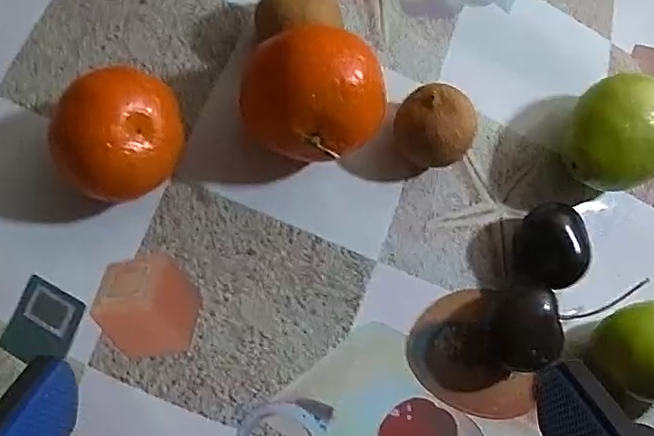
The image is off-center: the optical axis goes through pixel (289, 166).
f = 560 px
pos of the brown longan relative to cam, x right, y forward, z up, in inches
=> [1.5, 6.2, 0.8]
